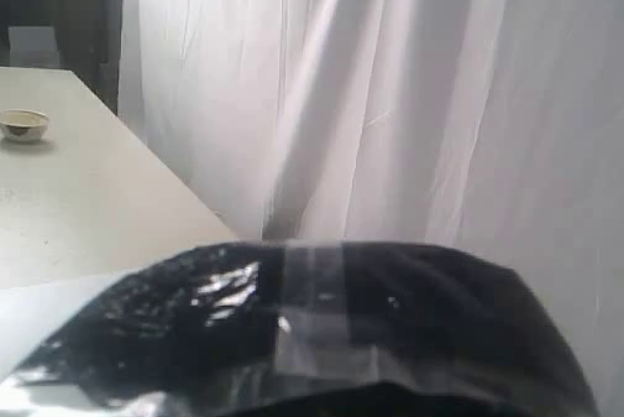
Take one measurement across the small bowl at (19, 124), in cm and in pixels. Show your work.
Actual size ≈ 8.7 cm
Edge pixels: (22, 110), (22, 142)
Size in pixels = 142 - 110 = 32 px
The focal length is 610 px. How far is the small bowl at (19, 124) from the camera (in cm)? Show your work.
Depth = focal length × actual size / size in pixels = 610 × 8.7 / 32 = 165.8 cm
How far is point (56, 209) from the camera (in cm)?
127.0
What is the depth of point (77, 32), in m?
2.436
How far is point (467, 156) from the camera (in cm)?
81.4
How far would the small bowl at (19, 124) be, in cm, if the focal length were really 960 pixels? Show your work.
Depth = focal length × actual size / size in pixels = 960 × 8.7 / 32 = 261.0 cm
